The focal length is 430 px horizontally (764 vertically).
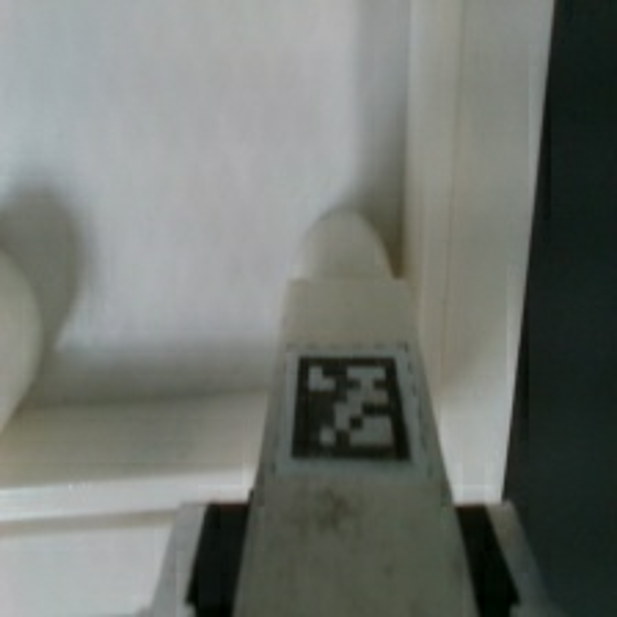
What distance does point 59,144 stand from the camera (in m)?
0.127

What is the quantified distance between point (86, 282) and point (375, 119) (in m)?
0.094

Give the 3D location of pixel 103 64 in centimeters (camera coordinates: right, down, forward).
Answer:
(-5.9, -3.8, 12.2)

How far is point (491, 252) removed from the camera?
0.365 ft

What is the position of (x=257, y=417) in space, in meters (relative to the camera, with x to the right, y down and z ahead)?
(-0.018, 0.021, 0.140)

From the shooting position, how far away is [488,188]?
10.7 cm

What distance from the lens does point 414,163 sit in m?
0.118

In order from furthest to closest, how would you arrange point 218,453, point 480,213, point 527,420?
point 527,420
point 218,453
point 480,213

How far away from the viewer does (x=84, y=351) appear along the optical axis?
143 mm

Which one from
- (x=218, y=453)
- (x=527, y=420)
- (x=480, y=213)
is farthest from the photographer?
(x=527, y=420)

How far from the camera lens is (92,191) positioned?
0.131m

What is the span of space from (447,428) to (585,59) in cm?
7.3

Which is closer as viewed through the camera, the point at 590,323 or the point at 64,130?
the point at 64,130

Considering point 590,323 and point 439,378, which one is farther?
point 590,323

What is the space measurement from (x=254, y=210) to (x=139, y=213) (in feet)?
0.115

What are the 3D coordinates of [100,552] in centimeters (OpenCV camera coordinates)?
(-6.5, 4.3, 13.4)

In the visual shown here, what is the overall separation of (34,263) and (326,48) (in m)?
0.097

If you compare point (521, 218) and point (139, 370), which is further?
point (139, 370)

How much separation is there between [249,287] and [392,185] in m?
0.048

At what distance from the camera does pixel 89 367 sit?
0.473 ft

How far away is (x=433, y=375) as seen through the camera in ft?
0.392

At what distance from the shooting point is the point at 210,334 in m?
0.142

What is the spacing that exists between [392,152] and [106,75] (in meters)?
0.083
